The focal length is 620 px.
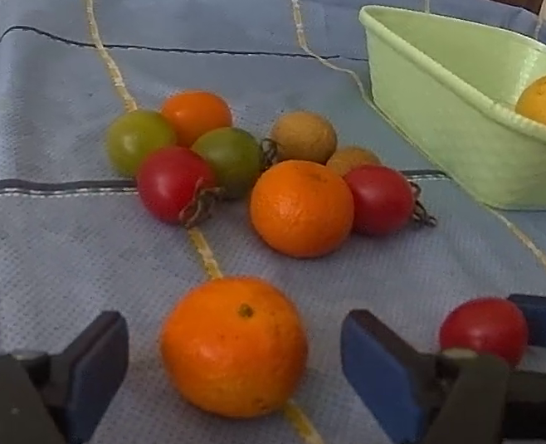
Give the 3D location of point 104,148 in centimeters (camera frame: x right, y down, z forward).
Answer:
(-7.2, -3.1, 25.6)

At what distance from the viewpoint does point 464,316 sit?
0.19m

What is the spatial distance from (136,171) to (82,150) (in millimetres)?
34

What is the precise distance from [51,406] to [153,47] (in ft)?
1.06

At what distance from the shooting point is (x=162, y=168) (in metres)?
0.22

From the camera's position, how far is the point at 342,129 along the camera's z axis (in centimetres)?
32.5

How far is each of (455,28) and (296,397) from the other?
1.041ft

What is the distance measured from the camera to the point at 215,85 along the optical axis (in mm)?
336

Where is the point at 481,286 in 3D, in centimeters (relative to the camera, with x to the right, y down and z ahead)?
(8.3, 2.6, 23.5)

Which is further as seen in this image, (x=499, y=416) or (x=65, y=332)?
(x=65, y=332)

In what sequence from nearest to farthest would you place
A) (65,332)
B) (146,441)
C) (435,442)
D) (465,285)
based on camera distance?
(435,442) → (146,441) → (65,332) → (465,285)

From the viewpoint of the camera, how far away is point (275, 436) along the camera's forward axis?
15.9cm

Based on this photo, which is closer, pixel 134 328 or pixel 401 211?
pixel 134 328

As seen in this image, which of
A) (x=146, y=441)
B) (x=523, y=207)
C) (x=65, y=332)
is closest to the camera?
(x=146, y=441)

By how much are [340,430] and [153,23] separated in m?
0.33

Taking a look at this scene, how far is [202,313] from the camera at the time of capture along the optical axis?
0.471 ft

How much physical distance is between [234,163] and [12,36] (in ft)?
0.61

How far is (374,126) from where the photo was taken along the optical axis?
34.0cm

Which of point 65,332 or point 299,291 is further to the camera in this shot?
point 299,291

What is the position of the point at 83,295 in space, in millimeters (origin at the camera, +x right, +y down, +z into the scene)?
(-58, 23, 184)

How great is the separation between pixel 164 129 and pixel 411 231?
10.9 cm

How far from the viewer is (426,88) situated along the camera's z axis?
0.994ft

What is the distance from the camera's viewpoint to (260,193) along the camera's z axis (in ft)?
0.72
